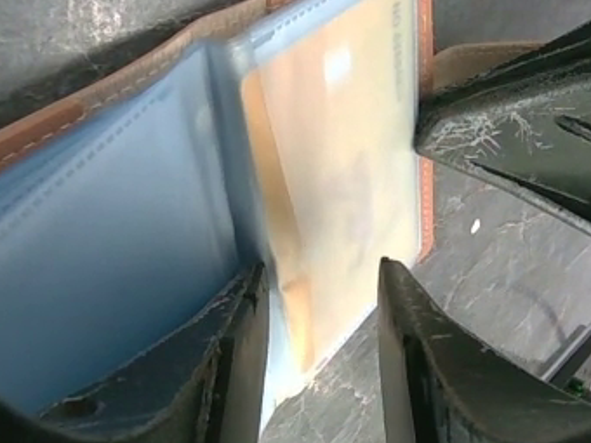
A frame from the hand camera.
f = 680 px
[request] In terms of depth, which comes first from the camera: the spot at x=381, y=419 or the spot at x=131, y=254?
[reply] The spot at x=131, y=254
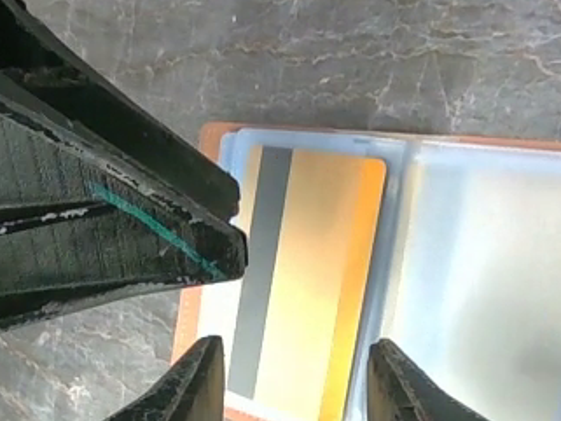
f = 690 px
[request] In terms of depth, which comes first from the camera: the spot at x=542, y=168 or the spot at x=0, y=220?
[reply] The spot at x=0, y=220
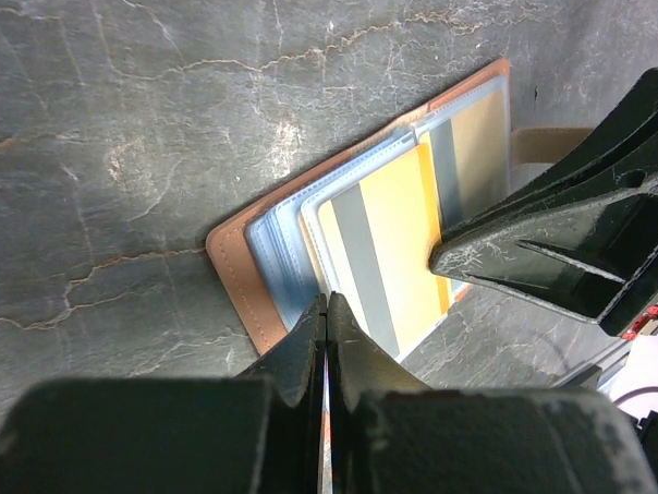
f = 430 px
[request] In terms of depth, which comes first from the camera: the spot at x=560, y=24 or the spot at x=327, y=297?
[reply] The spot at x=327, y=297
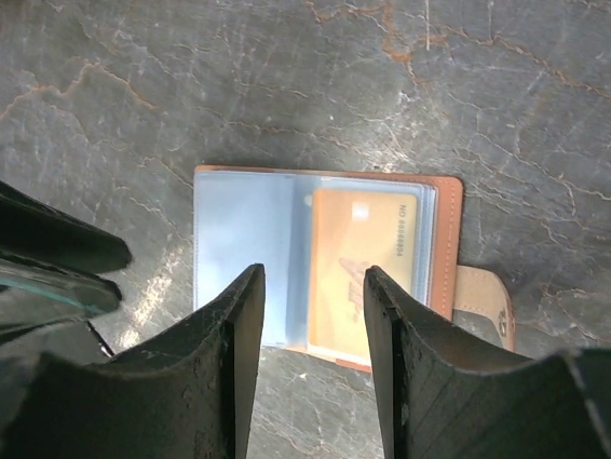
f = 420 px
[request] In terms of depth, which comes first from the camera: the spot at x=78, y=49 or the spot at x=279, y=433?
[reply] The spot at x=279, y=433
